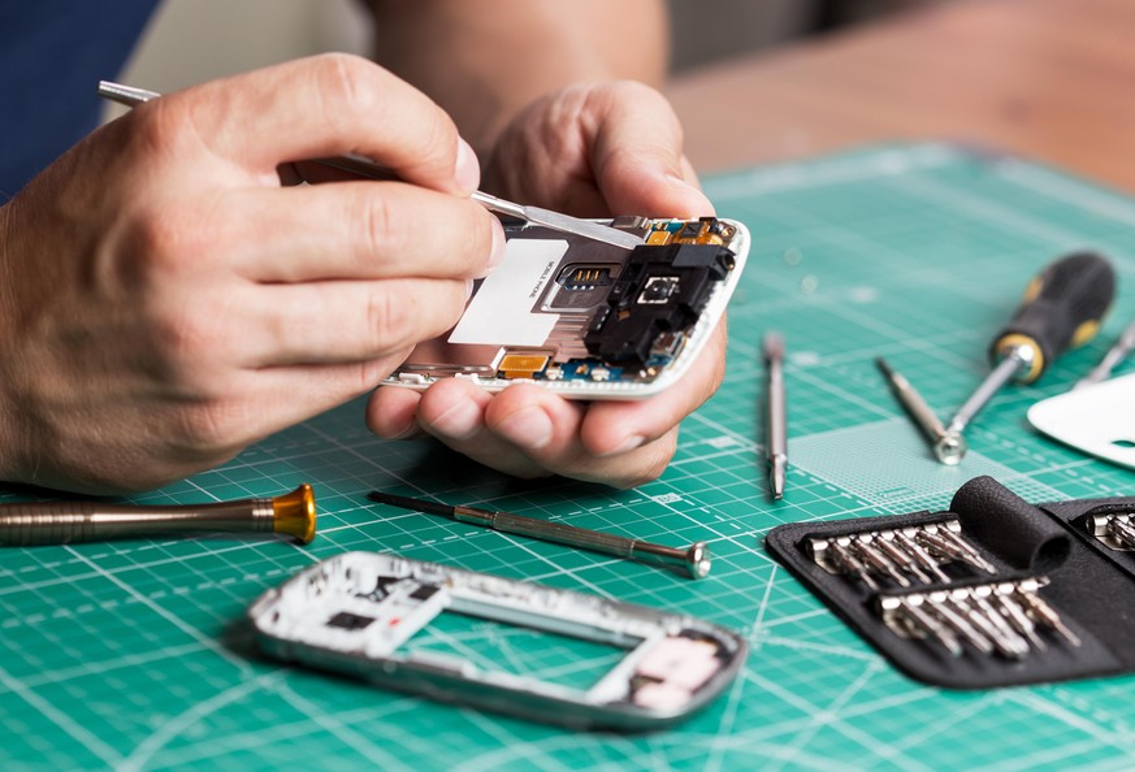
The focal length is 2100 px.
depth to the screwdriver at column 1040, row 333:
652 mm.
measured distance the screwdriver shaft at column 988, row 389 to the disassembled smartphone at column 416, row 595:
222 mm.
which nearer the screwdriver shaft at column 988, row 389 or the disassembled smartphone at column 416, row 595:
The disassembled smartphone.
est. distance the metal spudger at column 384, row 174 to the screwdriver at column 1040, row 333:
232 mm.
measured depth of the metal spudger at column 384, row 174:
531 mm.
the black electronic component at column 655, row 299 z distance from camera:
535 mm.
